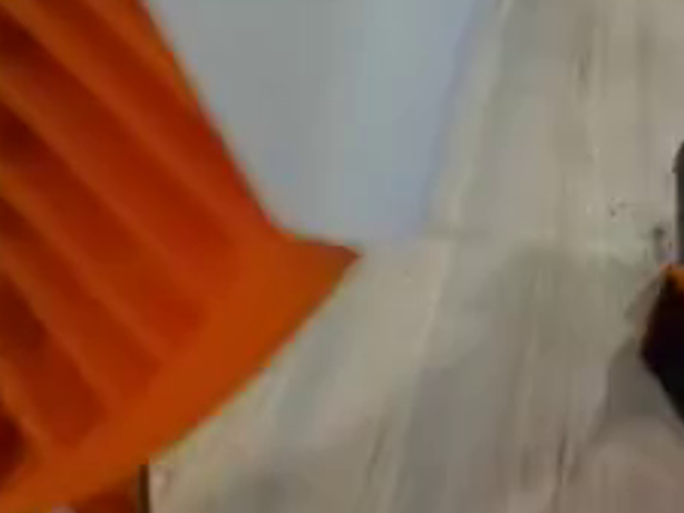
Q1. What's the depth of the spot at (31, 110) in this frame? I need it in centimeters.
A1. 11.0 cm

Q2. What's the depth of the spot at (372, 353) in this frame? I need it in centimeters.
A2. 44.1 cm

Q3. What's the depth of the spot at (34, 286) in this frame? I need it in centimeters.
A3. 11.9 cm

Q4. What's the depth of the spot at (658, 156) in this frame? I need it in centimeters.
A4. 61.1 cm

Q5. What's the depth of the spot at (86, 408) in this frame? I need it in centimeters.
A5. 12.9 cm

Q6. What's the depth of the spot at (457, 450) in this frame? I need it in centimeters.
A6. 40.8 cm

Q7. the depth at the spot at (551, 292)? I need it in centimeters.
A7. 49.6 cm

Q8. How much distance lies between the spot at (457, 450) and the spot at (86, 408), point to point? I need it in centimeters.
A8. 29.2 cm

